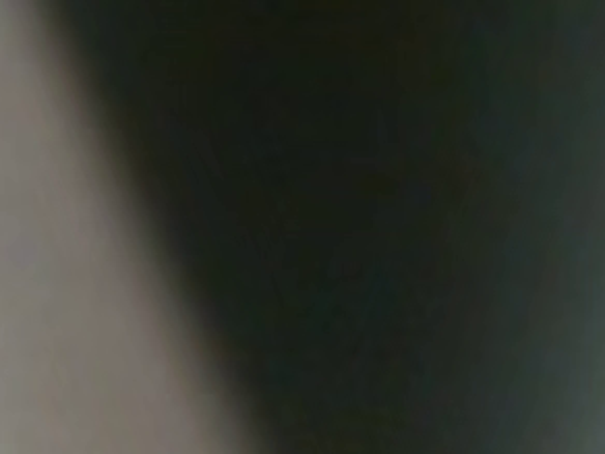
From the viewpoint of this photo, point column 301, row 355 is 6.2 centimetres away.
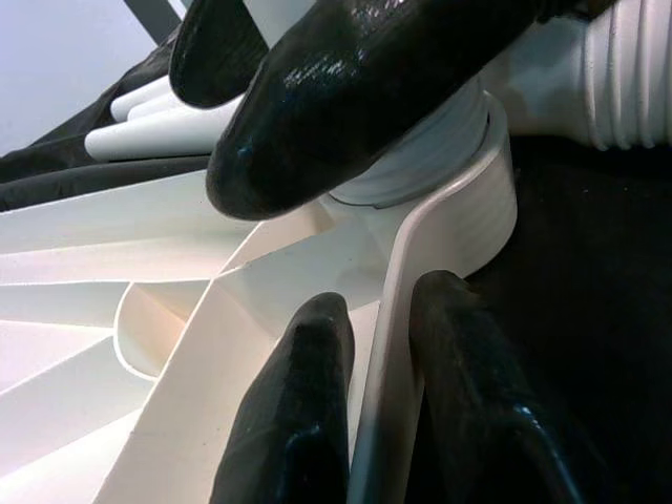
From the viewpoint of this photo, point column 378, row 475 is 7.4 centimetres away.
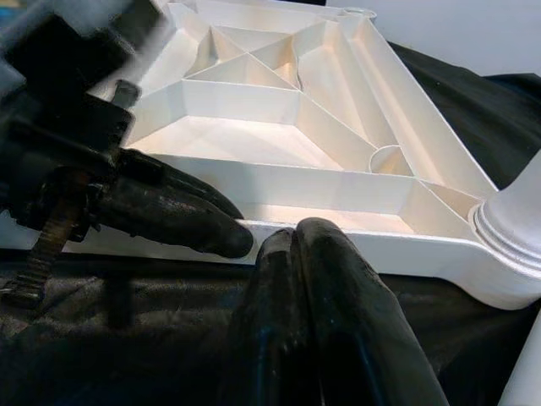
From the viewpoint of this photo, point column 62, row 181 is 12.1 centimetres away.
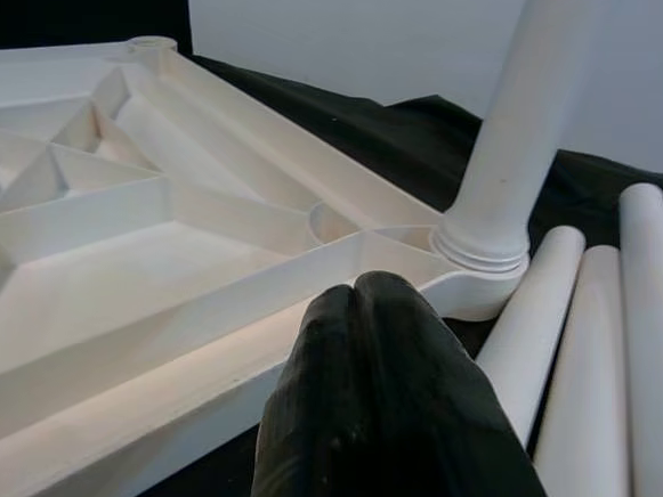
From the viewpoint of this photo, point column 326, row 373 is 6.6 centimetres away.
